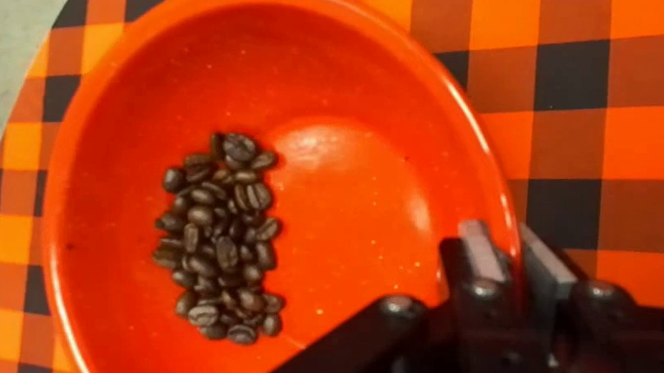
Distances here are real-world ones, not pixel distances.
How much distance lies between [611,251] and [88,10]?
44.2cm

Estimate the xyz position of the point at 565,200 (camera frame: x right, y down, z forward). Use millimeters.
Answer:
(134, 8, 335)

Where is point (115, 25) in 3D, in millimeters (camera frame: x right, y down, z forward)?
(-173, -129, 503)

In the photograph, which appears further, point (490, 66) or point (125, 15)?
point (125, 15)

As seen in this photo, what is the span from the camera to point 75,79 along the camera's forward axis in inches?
20.54

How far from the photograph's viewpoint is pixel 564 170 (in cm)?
33.6

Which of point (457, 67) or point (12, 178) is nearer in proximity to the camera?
point (457, 67)

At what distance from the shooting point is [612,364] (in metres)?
0.098

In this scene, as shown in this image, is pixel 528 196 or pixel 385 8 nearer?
pixel 528 196

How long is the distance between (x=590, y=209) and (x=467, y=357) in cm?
26.2

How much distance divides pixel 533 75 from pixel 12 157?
443 mm

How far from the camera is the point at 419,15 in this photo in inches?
15.12

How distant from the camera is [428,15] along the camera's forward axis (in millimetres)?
381

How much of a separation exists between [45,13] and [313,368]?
182.6 cm

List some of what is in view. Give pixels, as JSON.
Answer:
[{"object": "red bowl", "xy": [352, 203]}]

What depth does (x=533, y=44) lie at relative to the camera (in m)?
0.350

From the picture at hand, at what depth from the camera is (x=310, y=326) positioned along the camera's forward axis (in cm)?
26.4

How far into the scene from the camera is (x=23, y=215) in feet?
1.761
